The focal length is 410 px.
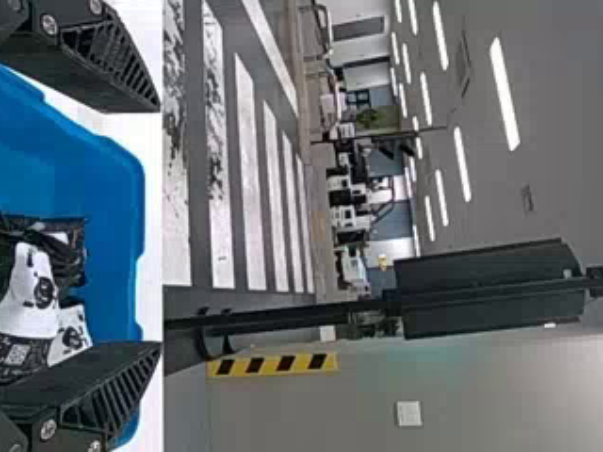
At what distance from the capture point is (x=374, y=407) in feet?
7.50

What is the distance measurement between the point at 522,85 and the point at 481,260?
312.8 cm

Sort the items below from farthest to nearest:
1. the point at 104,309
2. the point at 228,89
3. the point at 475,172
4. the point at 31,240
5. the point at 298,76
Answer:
the point at 298,76
the point at 475,172
the point at 228,89
the point at 104,309
the point at 31,240

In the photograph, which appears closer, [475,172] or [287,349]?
[287,349]

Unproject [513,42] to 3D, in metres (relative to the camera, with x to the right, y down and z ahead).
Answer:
(2.153, -1.869, 4.075)

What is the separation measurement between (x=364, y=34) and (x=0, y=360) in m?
9.32

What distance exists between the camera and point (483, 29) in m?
4.89

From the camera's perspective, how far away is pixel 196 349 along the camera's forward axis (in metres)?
2.43

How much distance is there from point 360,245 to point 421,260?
25.538 feet

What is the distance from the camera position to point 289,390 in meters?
2.40

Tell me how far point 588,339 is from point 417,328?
3.671 ft

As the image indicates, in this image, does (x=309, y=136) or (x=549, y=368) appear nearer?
(x=549, y=368)

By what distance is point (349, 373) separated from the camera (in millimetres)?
2347

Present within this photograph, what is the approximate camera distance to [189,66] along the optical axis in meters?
2.79

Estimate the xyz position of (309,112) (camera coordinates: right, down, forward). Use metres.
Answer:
(0.162, -2.175, 7.787)

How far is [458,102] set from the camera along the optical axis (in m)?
6.38

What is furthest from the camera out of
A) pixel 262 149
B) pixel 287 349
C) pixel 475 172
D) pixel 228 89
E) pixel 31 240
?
pixel 475 172

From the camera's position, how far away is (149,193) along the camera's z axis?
2.207 ft

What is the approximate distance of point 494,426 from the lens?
84.48 inches

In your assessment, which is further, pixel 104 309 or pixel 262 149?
pixel 262 149

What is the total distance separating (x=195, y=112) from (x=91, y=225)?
8.162 feet

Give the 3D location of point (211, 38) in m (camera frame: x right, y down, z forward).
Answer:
(-0.727, -1.525, 3.319)

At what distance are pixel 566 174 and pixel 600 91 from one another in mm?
794
